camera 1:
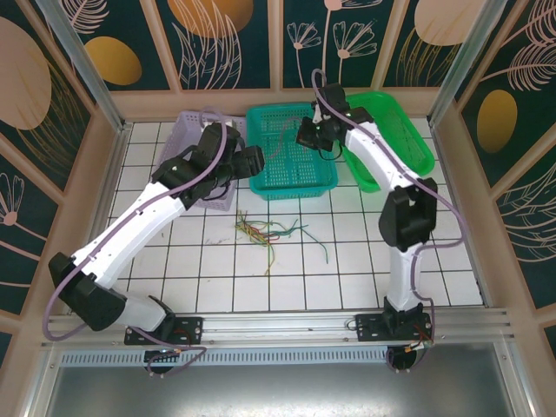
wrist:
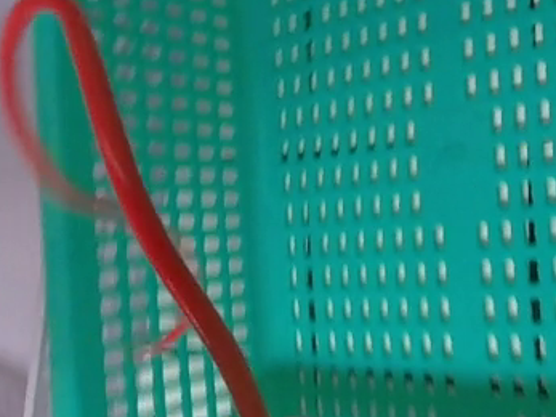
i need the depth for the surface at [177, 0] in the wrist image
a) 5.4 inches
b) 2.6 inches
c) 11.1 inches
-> c
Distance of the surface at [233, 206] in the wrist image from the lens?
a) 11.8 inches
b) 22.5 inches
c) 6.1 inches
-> a
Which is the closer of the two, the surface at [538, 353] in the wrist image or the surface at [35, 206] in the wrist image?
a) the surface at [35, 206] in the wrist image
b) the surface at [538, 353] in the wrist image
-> b
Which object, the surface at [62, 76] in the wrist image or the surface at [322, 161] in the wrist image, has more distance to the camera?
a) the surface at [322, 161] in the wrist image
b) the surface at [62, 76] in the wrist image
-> a
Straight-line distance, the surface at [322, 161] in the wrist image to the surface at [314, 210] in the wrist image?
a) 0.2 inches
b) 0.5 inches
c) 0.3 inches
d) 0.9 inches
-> d
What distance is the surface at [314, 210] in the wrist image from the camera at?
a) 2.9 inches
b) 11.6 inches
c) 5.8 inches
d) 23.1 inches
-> b
